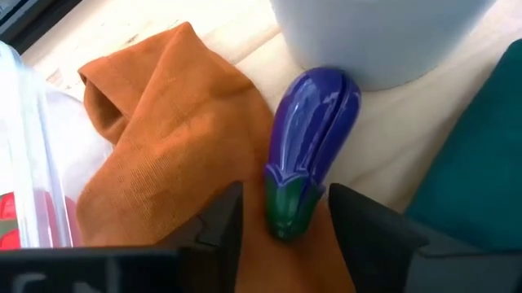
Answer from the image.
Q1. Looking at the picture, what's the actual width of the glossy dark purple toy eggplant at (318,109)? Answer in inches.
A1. Around 1.0 in

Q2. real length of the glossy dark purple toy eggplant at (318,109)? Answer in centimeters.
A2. Around 6.6 cm

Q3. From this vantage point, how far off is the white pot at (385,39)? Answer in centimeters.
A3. Around 9.0 cm

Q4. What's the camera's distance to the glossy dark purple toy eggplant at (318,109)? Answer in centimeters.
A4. Around 9.9 cm

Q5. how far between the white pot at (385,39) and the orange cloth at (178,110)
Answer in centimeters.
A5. Around 8.4 cm

